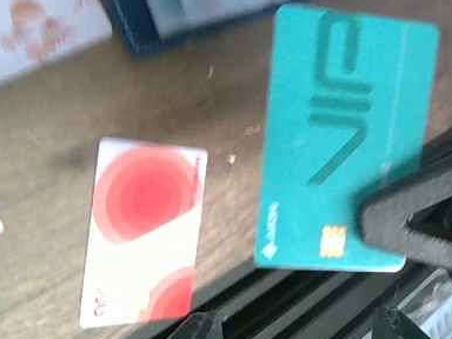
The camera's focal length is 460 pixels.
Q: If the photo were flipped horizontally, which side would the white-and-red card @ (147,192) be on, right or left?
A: right
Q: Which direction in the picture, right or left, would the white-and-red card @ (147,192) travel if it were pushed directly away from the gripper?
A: left
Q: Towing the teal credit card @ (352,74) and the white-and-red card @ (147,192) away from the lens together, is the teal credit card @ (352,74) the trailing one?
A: yes
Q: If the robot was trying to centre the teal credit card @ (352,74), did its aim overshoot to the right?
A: no
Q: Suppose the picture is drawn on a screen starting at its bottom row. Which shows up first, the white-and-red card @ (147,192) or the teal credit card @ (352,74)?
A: the white-and-red card
